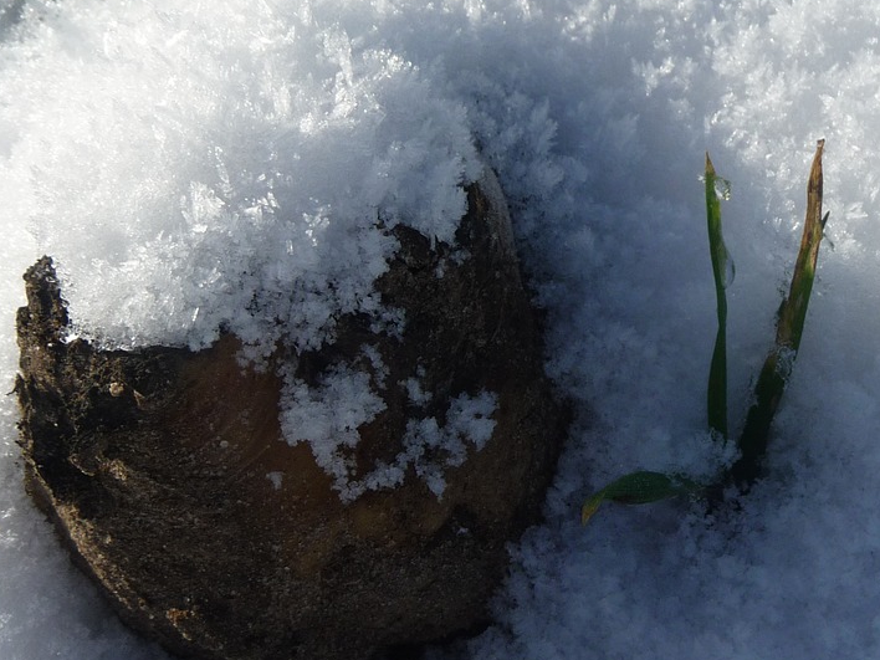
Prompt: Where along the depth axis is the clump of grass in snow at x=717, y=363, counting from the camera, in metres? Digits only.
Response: 0.213

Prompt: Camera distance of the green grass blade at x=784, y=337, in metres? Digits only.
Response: 0.213

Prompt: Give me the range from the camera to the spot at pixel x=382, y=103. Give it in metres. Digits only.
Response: 0.204

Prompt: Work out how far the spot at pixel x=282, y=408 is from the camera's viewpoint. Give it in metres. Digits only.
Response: 0.201

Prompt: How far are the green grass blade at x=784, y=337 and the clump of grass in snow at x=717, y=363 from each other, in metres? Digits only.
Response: 0.012

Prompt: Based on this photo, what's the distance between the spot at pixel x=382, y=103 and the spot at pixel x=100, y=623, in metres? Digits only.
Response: 0.103

